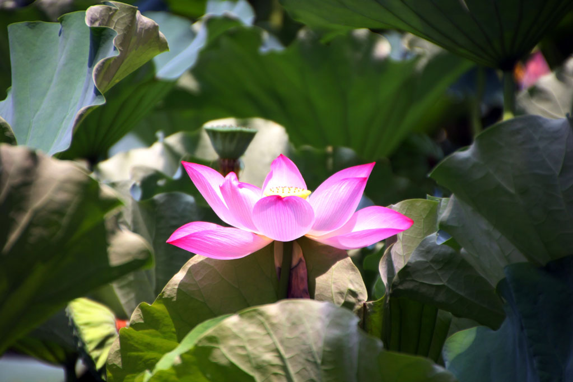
<question>The sunlit leaf at column 93, row 328 from the pink petal at column 217, row 240, distance? (in inches) Round it. Answer in a sentence.</question>
<answer>The distance from the sunlit leaf at column 93, row 328 to the pink petal at column 217, row 240 is 8 inches.</answer>
<question>What distance separates the pink lotus flower at column 284, row 212 from the green seed pod at column 230, row 140? (in inches) Round it. Answer in a sentence.</question>
<answer>The real-world distance between the pink lotus flower at column 284, row 212 and the green seed pod at column 230, row 140 is approximately 6 inches.</answer>
<question>Before the grasp: does the green seed pod fit within a 1 inch grip aperture?</question>
<answer>No</answer>
<question>Figure out the length of the pink lotus flower at column 284, row 212. (in inches) Round it. Answer in a sentence.</question>
<answer>The physical length of the pink lotus flower at column 284, row 212 comes to roughly 8 inches.</answer>
